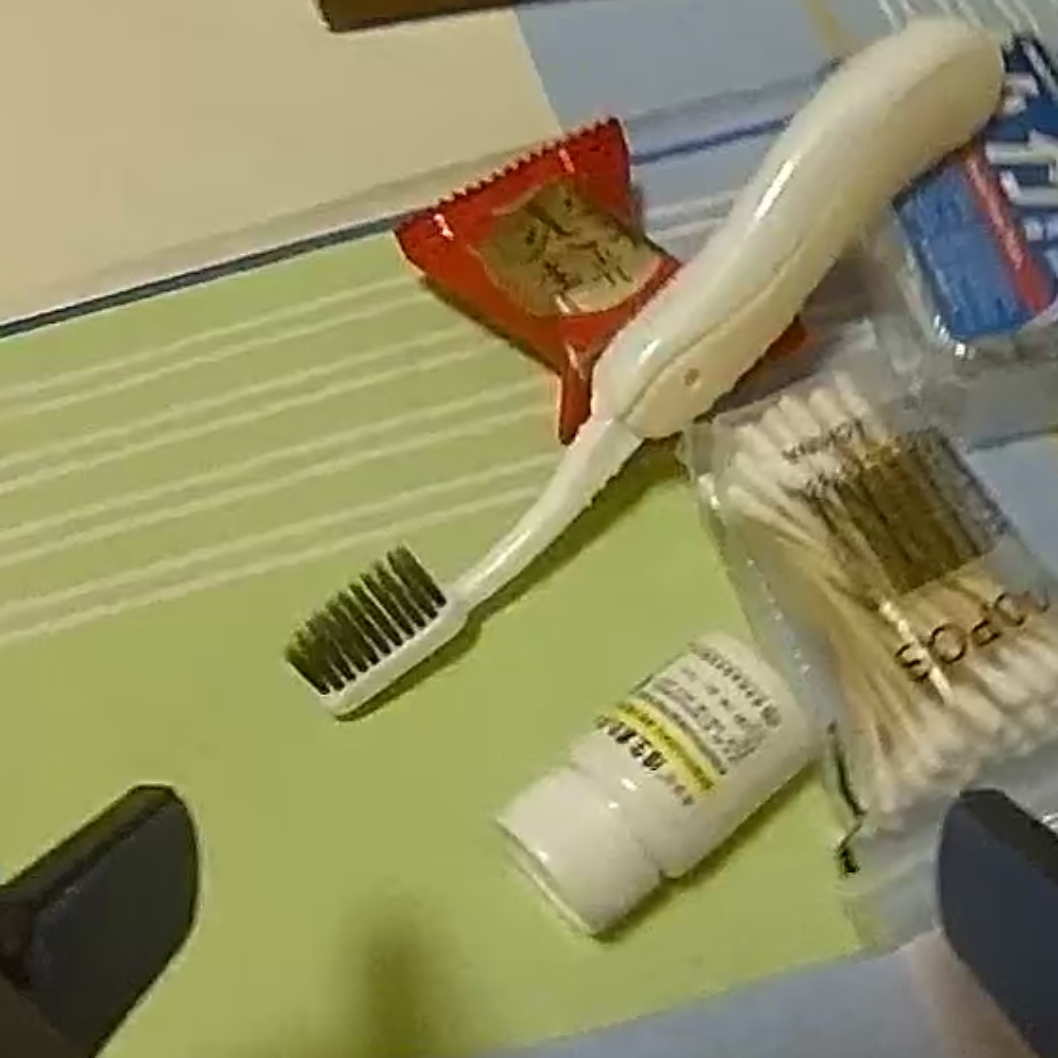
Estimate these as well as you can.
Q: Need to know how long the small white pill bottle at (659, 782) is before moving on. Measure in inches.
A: 1.9 in
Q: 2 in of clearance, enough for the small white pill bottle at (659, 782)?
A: yes
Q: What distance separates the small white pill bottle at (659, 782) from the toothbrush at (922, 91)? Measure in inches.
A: 5.3 in
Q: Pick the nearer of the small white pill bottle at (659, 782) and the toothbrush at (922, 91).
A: the small white pill bottle
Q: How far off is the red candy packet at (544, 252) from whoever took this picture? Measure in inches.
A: 10.4 in
